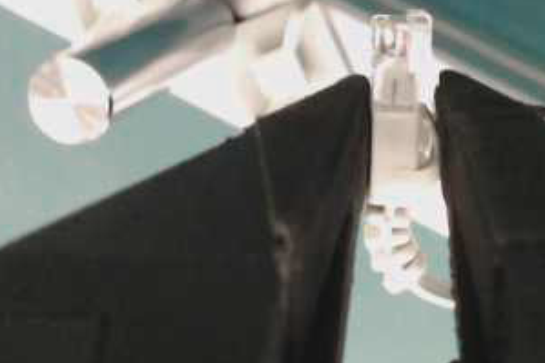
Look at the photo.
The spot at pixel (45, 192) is 0.0 centimeters above the work surface.
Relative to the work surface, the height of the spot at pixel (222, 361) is 16.7 centimeters.
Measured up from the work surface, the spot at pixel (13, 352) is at 17.0 centimeters.
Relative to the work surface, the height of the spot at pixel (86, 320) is 16.6 centimeters.
